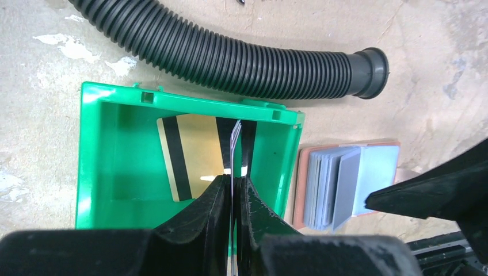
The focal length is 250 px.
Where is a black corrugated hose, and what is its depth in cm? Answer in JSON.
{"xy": [234, 66], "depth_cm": 20.0}
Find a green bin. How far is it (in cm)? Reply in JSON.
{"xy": [124, 200], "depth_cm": 23.0}
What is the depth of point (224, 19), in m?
0.230
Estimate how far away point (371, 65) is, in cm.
23.9
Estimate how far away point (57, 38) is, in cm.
19.1
